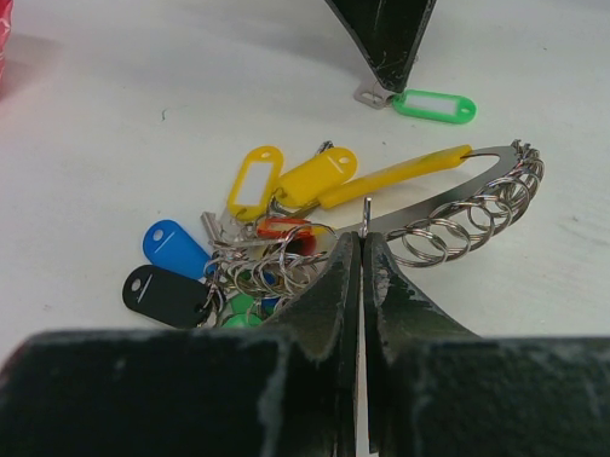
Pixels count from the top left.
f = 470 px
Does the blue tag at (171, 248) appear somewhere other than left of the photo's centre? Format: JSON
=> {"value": "no"}
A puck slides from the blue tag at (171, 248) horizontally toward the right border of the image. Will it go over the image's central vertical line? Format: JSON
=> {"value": "yes"}
